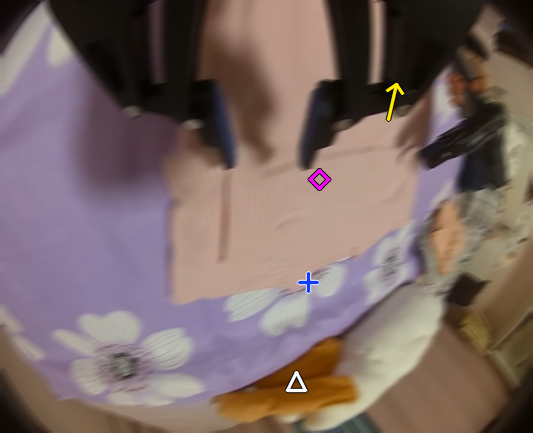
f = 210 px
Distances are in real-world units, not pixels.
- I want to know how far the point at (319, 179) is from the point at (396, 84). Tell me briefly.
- The distance is about 15.2 cm.
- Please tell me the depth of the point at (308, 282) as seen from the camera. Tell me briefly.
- 30.0 cm.
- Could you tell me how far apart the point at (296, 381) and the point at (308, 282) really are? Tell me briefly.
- My estimate is 20.9 cm.
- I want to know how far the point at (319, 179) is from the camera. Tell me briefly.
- It's roughly 20.4 cm from the lens.
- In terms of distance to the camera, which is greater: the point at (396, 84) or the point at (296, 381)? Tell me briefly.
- The point at (296, 381), by depth.
